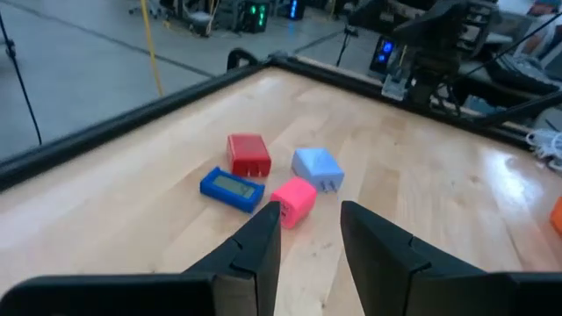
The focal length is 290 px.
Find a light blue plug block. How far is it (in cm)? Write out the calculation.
Location: (314, 166)
Opposite edges: (295, 150), (341, 184)
Apparent size = √((341 - 295)² + (184 - 150)²) = 57 px
Actual size ≈ 7.2 cm
Depth = focal length × actual size / apparent size = 290 × 7.2 / 57 = 36.6 cm
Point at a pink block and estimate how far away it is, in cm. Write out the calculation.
Location: (295, 194)
Opposite edges: (281, 186), (305, 215)
Apparent size = √((305 - 281)² + (215 - 186)²) = 38 px
Actual size ≈ 3.9 cm
Depth = focal length × actual size / apparent size = 290 × 3.9 / 38 = 29.8 cm
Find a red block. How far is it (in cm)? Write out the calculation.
Location: (247, 150)
Opposite edges: (227, 155), (269, 155)
Apparent size = 269 - 227 = 42 px
Actual size ≈ 4.9 cm
Depth = focal length × actual size / apparent size = 290 × 4.9 / 42 = 33.8 cm
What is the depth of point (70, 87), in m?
2.169
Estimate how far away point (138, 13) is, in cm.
436.4
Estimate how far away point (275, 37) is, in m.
4.722
